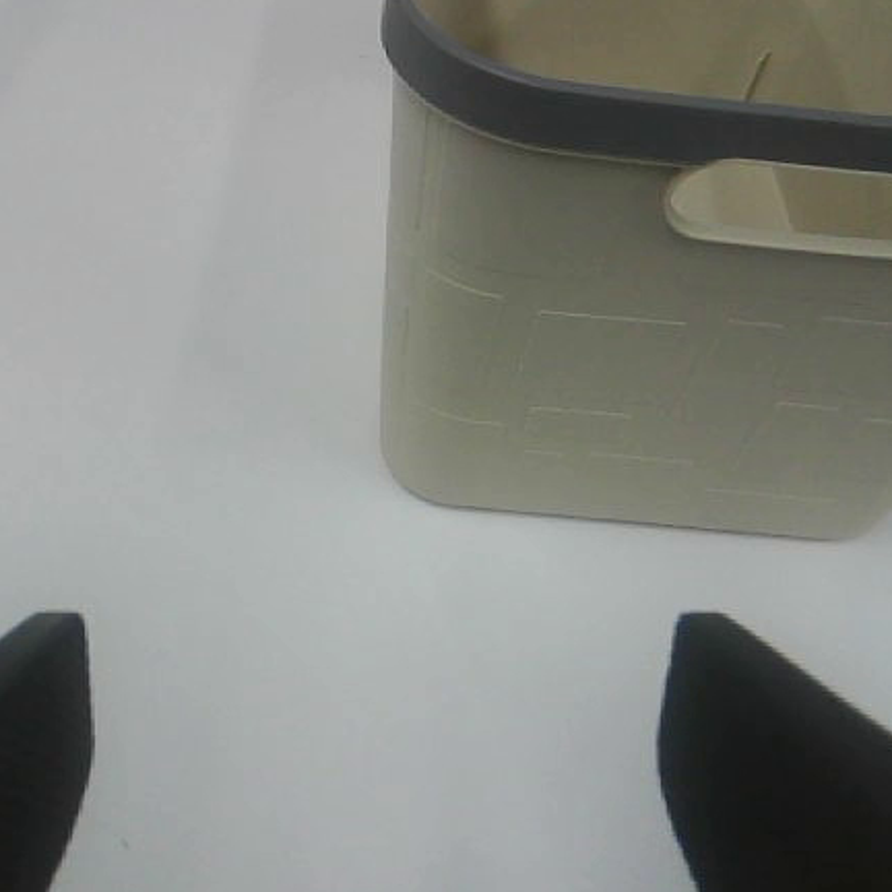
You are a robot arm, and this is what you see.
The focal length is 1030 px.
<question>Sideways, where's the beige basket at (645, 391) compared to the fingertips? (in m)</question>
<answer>0.09 m to the right, roughly.</answer>
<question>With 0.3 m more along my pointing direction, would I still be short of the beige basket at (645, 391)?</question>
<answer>no</answer>
